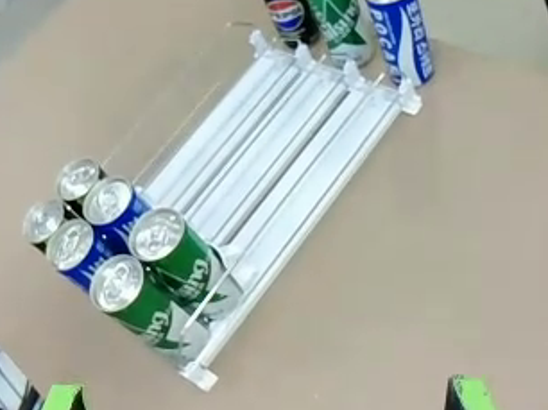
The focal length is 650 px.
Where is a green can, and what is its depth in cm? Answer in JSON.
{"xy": [183, 262], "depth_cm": 54.3}
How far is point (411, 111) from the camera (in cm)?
69.7
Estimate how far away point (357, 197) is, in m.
0.664
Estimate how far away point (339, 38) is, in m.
0.728
